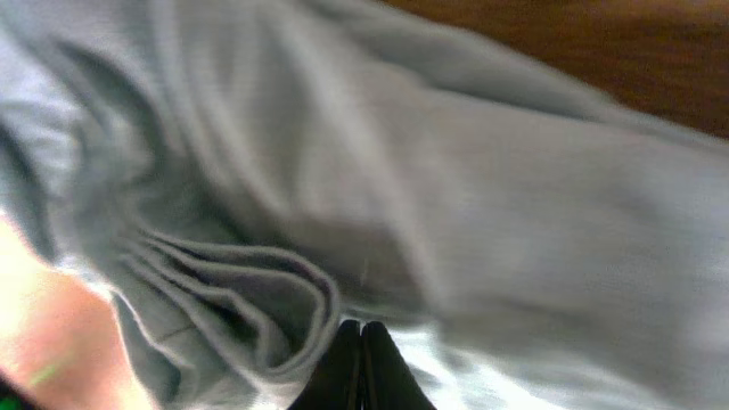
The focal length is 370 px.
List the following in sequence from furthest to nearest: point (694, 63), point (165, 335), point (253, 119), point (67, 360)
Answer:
point (67, 360), point (165, 335), point (253, 119), point (694, 63)

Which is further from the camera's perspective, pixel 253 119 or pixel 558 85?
pixel 253 119

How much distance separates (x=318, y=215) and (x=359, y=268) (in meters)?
0.02

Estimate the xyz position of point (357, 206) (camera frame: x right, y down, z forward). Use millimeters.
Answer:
(-1, 1, 98)

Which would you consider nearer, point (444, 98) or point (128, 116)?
point (444, 98)

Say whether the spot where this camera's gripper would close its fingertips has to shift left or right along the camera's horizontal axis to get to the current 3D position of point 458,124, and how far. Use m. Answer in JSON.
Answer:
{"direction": "right", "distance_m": 0.022}

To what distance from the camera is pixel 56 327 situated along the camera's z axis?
10.43 inches

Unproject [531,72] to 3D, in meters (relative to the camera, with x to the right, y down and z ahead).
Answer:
(0.036, -0.028, 0.078)

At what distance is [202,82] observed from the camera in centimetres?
10.8

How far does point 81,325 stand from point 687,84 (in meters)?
0.32

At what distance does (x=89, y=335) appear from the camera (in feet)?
0.80

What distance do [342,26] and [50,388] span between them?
0.42m

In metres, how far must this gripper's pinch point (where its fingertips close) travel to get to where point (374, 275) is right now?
0.02

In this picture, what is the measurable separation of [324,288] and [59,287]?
8.93 inches

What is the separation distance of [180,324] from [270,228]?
5.5cm

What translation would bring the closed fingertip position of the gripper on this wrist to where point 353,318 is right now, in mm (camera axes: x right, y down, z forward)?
(-2, -1, 13)

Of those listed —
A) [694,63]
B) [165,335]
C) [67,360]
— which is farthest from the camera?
[67,360]

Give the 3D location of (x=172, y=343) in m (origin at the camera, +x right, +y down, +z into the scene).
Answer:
(-0.067, 0.050, 0.130)

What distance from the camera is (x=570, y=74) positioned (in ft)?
0.26

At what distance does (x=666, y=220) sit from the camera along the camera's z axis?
7.2 centimetres

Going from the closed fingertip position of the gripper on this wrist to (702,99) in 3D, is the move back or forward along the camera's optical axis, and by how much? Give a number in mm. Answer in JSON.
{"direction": "back", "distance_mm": 25}

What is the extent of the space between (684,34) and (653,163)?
0.02 m

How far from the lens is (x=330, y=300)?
0.11 m

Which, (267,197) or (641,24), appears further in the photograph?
(267,197)

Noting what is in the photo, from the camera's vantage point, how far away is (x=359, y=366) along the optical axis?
2.87 inches

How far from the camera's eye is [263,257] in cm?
11.3

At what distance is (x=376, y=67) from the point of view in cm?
8.9
